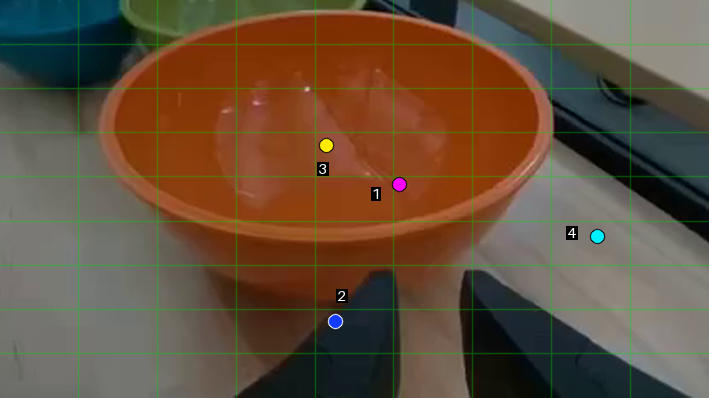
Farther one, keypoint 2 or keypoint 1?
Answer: The more distant is keypoint 1.
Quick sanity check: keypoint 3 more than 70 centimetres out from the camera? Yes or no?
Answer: No
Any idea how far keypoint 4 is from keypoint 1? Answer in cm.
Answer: It's about 12.7 centimetres.
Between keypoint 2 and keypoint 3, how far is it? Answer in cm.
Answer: Approximately 29.5 centimetres.
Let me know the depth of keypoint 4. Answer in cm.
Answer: Maybe 33.7 centimetres.
